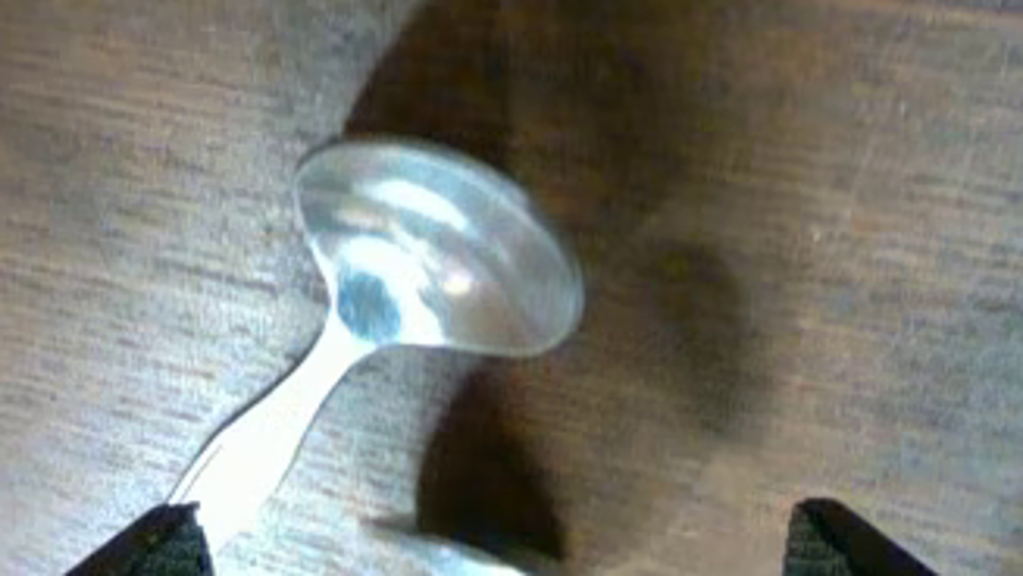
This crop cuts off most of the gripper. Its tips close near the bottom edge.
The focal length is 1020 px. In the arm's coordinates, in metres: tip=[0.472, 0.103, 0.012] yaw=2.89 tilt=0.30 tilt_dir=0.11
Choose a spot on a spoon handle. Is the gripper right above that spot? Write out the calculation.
Spoon handle: at (245, 458)
Going straight down, the gripper lands at: (544, 417)
Offset right in the picture: about -0.039 m
Offset up in the picture: about -0.018 m
Picture right, in the arm's axes = (cos(yaw), sin(yaw)) = (cos(2.89), sin(2.89)) = (-0.969, 0.249)
Picture up, in the arm's axes = (-sin(yaw), cos(yaw)) = (-0.249, -0.969)
Move = offset right * picture right + offset up * picture up = -0.039 * (-0.969, 0.249) + (-0.018) * (-0.249, -0.969) = (0.042, 0.008) m
Target = tip + move = (0.472, 0.103) + (0.042, 0.008) = (0.514, 0.111) m
Length of the move = sqrt(0.042^2 + 0.008^2) = 0.043 m
Lined up (within 0.02 m)? 0.043 >= 0.02, so no
